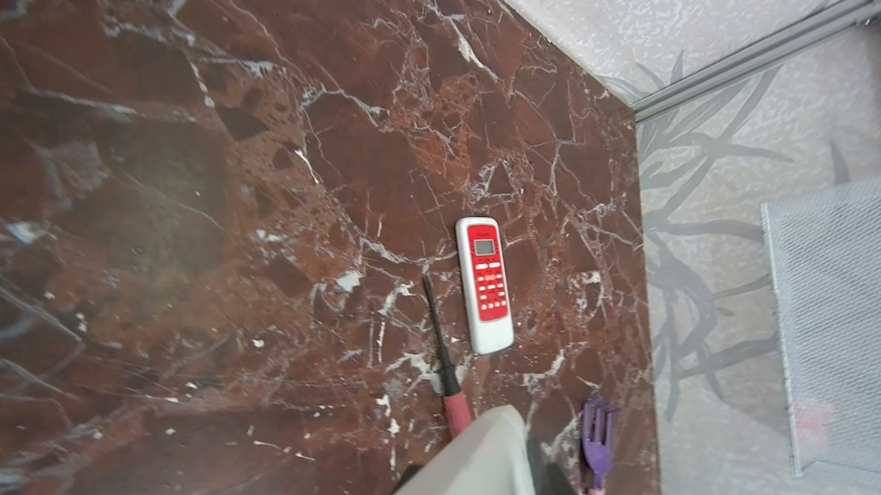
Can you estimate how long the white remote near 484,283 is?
134 millimetres.

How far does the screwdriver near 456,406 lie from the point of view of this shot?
343 millimetres.

